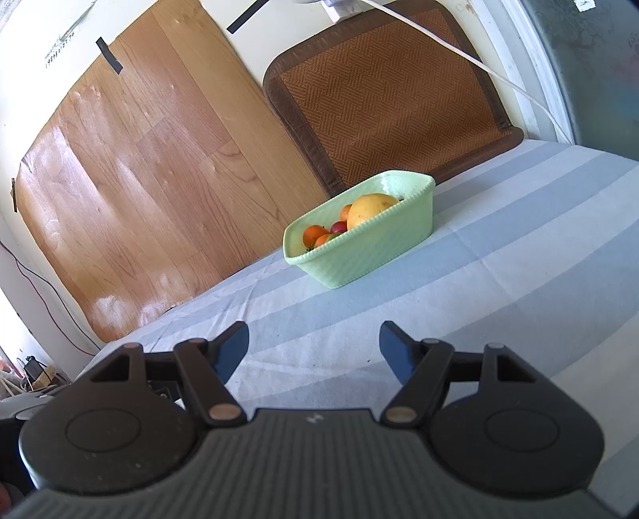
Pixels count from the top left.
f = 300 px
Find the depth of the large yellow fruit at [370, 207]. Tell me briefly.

27.8 cm or so.

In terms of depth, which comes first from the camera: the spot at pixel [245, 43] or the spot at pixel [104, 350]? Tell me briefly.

The spot at pixel [245, 43] is closer.

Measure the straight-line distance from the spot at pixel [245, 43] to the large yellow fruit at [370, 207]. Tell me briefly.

Roughly 39.5 cm.

